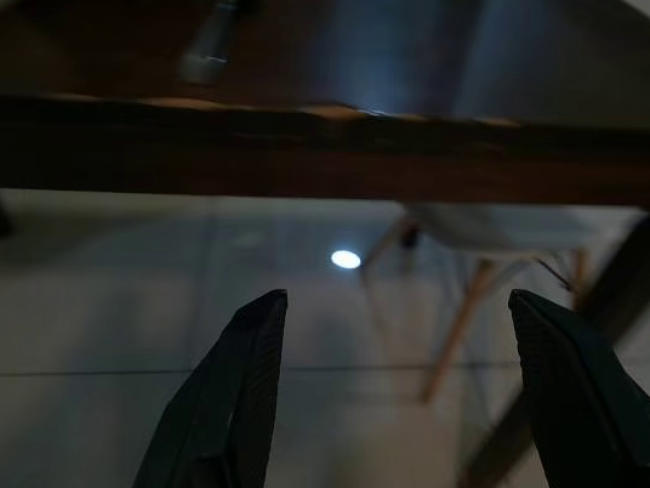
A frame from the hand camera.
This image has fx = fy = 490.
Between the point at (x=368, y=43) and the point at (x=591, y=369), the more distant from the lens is the point at (x=368, y=43).
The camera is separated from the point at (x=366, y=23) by 398 mm.
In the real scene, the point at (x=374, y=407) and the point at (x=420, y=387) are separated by 114 mm, point to point.
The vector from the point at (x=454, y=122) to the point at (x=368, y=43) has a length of 119 mm.
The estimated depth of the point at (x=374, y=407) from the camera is 974 mm.
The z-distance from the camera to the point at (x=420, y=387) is 1021 mm.
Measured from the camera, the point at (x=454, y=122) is 290 mm away.
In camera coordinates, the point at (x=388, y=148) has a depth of 299 mm.
